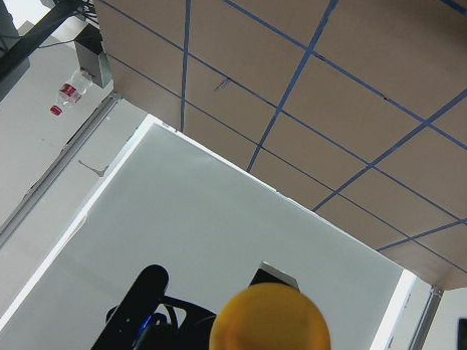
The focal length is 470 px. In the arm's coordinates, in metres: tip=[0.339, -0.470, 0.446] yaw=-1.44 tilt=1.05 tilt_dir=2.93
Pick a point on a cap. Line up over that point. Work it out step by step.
Cap: pixel (269, 343)
Going straight down, the gripper lands: above the picture
Error right in the picture ≈ -0.011 m
Error up in the picture ≈ 0.004 m
Picture right, in the arm's axes = (cos(yaw), sin(yaw)) = (cos(-1.44), sin(-1.44)) = (0.130, -0.991)
Picture up, in the arm's axes = (-sin(yaw), cos(yaw)) = (0.991, 0.130)
Move = error right · picture right + error up · picture up = -0.011 · (0.130, -0.991) + 0.004 · (0.991, 0.130) = (0.003, 0.011) m
Goal = tip + move = (0.339, -0.470) + (0.003, 0.011) = (0.342, -0.459) m
Distance to move = √(0.003² + 0.011²) = 0.011 m
Already lined up (within 0.02 m)? 0.011 < 0.02, so yes
